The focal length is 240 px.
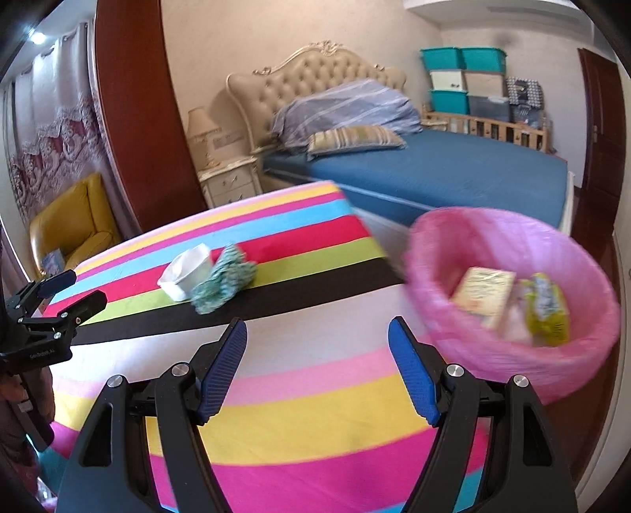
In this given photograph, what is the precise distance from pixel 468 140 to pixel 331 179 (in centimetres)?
116.4

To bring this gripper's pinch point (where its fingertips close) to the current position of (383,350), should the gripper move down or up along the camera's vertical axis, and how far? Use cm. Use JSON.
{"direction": "down", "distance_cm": 2.8}

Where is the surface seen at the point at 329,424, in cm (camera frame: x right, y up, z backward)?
(0.7, -10.1, -12.8)

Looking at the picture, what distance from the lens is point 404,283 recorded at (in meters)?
0.217

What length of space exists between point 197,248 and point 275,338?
0.539 ft

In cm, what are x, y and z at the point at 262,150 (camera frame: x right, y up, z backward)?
(-44.7, 90.8, -181.7)

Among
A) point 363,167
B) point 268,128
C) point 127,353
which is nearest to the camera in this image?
point 127,353

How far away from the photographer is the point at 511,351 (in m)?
0.107

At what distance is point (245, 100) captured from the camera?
5.135ft

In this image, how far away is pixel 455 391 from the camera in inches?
2.43

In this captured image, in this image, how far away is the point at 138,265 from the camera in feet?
1.179

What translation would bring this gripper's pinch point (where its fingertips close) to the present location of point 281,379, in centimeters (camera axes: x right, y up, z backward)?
(-2.7, -4.8, -3.1)

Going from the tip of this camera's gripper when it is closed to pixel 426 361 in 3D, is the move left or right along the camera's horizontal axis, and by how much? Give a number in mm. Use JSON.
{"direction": "right", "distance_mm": 40}

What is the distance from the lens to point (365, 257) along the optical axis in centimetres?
26.0

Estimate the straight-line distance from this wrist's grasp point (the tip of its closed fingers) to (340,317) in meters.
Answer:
0.073

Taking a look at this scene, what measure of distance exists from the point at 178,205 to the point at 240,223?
524mm

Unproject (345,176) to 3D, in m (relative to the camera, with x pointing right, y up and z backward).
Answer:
(0.128, 0.387, -1.055)

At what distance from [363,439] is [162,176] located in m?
0.884

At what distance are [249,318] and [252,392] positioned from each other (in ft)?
0.254

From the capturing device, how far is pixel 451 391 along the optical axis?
65 mm

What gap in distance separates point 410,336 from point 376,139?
134.6 cm

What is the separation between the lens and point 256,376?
16.5cm

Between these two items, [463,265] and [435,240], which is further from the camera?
[463,265]

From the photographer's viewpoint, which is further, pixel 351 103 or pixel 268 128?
pixel 268 128

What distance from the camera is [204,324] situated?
0.217 m

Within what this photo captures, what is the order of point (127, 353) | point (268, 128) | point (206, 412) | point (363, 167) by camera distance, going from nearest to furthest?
1. point (206, 412)
2. point (127, 353)
3. point (363, 167)
4. point (268, 128)

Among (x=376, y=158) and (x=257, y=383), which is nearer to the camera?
(x=257, y=383)
